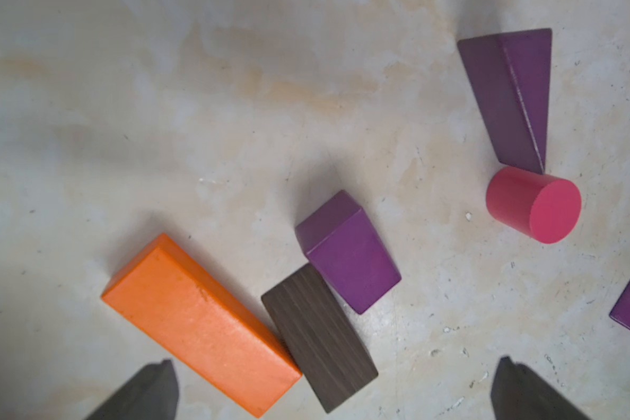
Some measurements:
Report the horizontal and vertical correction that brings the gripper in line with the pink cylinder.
0.094 metres to the right / 0.004 metres up.

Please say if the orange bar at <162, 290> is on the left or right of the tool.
Left.

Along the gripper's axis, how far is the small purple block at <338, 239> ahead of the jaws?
Around 0.057 metres.

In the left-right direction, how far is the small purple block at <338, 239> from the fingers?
0.006 metres to the right.

